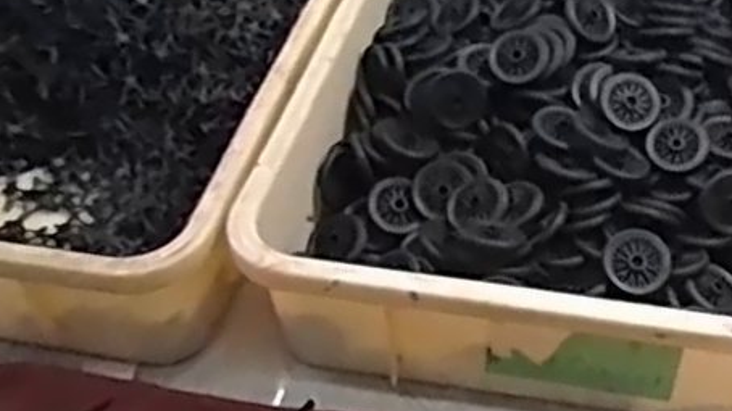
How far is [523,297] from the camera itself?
0.48 meters

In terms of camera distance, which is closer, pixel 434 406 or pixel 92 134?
pixel 434 406

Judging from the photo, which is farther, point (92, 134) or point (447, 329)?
point (92, 134)

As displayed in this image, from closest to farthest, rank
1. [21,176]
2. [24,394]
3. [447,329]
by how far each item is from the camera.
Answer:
1. [447,329]
2. [24,394]
3. [21,176]

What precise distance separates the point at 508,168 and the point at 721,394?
190 millimetres

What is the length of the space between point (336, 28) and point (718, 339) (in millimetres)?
311

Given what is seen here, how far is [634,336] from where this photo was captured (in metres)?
0.47

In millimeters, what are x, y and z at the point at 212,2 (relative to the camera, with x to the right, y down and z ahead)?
(-107, -144, 734)

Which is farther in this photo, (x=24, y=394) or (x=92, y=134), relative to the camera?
(x=92, y=134)

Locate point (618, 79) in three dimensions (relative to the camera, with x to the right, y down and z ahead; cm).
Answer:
(15.6, -7.8, 61.4)

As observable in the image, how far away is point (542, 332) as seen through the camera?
50.1 centimetres

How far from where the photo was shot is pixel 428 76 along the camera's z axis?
0.64m

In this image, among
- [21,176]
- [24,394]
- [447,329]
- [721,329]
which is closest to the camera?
[721,329]

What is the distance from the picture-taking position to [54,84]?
2.306 feet

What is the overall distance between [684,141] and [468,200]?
0.14 meters

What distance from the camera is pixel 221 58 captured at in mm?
706

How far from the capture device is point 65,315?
0.57 meters

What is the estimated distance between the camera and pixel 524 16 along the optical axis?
2.165 ft

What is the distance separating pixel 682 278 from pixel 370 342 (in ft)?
0.58

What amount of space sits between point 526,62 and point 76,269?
0.29 m

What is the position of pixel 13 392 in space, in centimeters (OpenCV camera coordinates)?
(-18.6, 9.9, 57.8)

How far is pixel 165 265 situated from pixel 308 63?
162mm

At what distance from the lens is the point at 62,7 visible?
2.425ft
